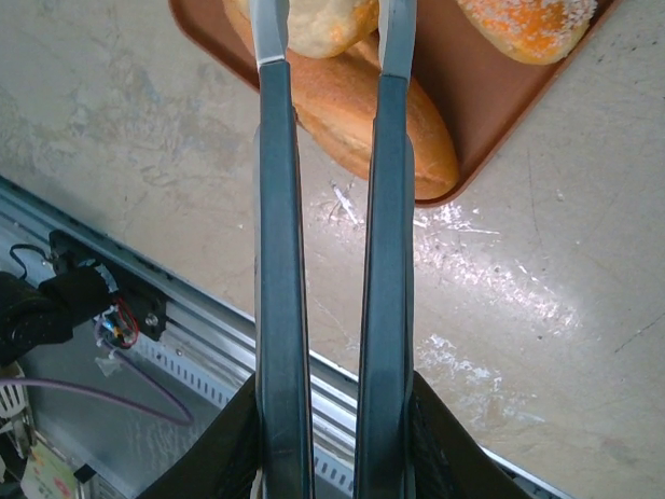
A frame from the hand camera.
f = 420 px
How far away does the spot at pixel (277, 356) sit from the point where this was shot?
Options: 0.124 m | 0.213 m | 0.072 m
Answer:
0.072 m
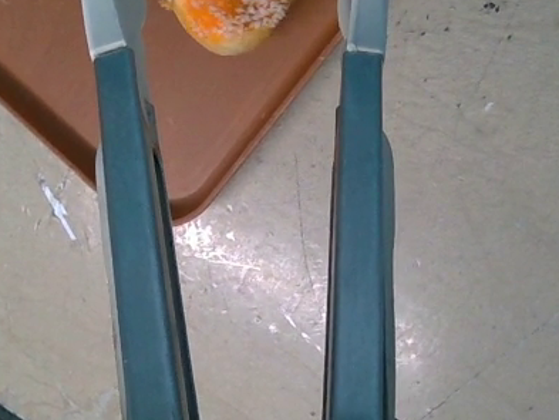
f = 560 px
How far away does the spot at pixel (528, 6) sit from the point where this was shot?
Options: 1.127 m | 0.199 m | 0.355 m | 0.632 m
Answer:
0.199 m
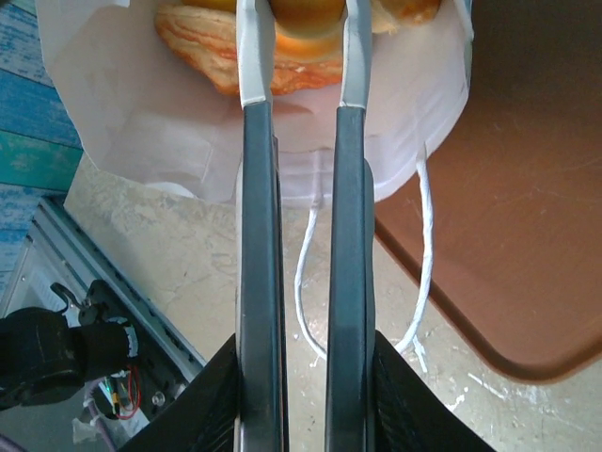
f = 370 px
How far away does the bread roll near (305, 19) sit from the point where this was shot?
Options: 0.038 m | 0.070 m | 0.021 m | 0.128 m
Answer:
0.128 m
